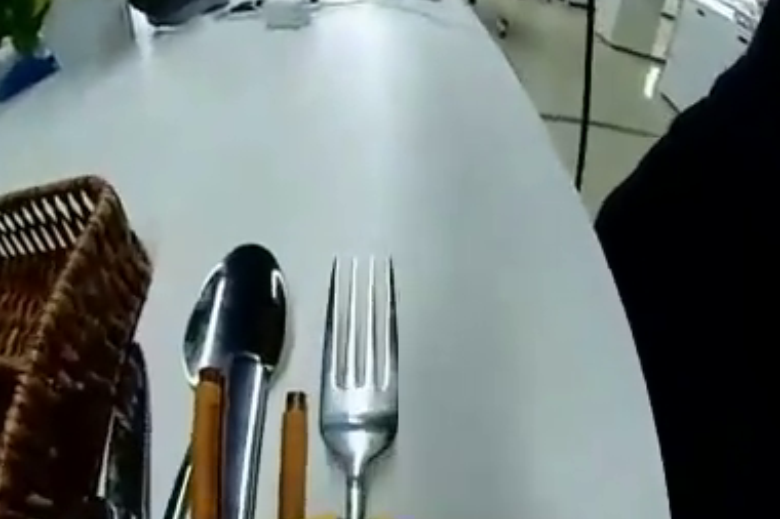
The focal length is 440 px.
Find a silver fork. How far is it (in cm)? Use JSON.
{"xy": [358, 396], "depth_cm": 14.4}
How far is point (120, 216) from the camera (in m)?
0.174
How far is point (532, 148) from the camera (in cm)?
26.1
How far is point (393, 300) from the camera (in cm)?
18.6
